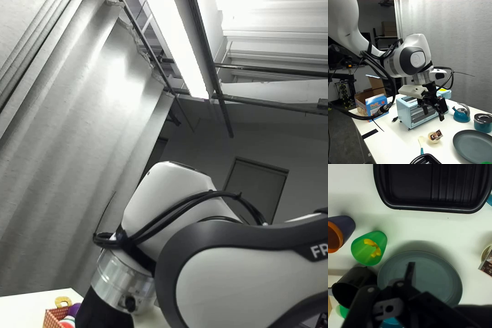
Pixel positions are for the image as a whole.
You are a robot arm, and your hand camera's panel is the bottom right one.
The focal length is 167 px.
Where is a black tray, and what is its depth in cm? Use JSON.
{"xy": [438, 209], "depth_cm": 38.8}
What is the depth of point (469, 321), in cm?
7.4
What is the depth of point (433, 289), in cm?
52.1
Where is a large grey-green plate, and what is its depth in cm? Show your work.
Pixel: (436, 270)
Edge pixels: (382, 264), (462, 284)
Span in pixels = sqrt((462 - 382)^2 + (284 - 264)^2) = 82 px
Physical span ≈ 23.0 cm
Distance = focal length * physical span / span in pixels = 167 * 23.0 / 82 = 46.8 cm
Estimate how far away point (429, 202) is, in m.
0.40
